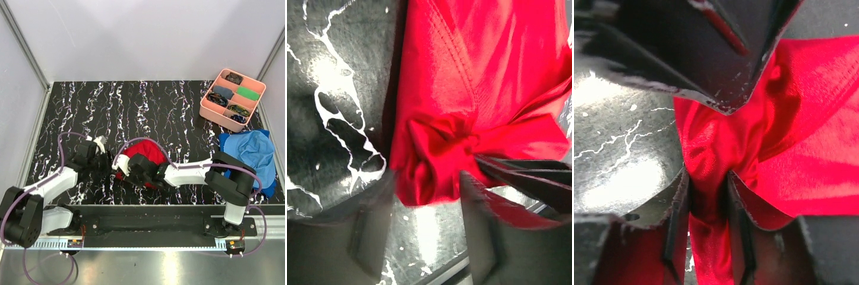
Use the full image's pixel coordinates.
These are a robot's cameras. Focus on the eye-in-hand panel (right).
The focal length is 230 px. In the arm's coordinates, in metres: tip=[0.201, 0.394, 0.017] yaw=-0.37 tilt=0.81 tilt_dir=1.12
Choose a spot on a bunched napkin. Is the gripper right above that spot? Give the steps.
Bunched napkin: at (839, 148)
Spot straight below the gripper: (708, 175)
Gap right in the image ≈ 0.092 m
Gap up in the image ≈ 0.015 m
Image right, in the arm's axes = (cos(yaw), sin(yaw)) = (cos(-0.37), sin(-0.37)) = (0.932, -0.362)
Image up, in the arm's axes = (-sin(yaw), cos(yaw)) = (0.362, 0.932)
Move = gap right × image right + gap up × image up = 0.092 × (0.932, -0.362) + 0.015 × (0.362, 0.932) = (0.091, -0.019) m
Target = tip + move = (0.201, 0.394) + (0.091, -0.019) = (0.292, 0.375) m
Length of the move = √(0.091² + (-0.019)²) = 0.093 m
Lined up (within 0.02 m)? 0.093 ≥ 0.02, so no
